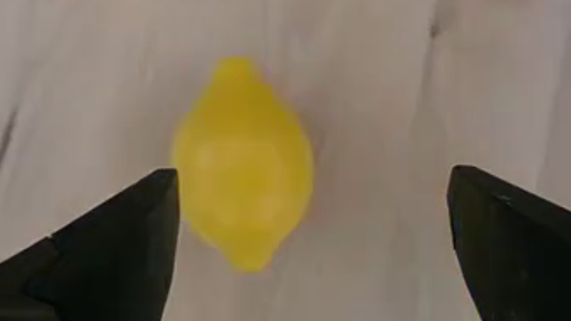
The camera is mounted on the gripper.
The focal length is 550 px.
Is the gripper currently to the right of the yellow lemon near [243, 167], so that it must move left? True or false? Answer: true
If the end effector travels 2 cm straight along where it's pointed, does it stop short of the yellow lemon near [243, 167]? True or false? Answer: true
